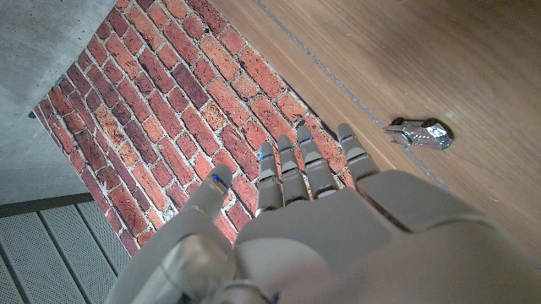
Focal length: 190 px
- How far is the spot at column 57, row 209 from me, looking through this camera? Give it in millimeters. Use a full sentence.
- The spot at column 57, row 209 appears at a camera distance of 1298 mm.
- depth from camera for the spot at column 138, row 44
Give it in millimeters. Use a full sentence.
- Relative to the camera, the spot at column 138, row 44 sits at a depth of 716 mm.
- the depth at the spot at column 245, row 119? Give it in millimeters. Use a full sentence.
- From the viewpoint of this photo, the spot at column 245, row 119 is 612 mm away.
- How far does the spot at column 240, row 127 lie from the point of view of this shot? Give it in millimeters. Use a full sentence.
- The image puts the spot at column 240, row 127 at a depth of 615 mm.
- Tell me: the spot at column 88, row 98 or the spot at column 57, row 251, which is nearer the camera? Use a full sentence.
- Of the spot at column 57, row 251 and the spot at column 88, row 98, the one nearer the lens is the spot at column 88, row 98.
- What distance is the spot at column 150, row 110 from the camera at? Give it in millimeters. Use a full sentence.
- From where the picture was taken, the spot at column 150, row 110 is about 695 mm away.
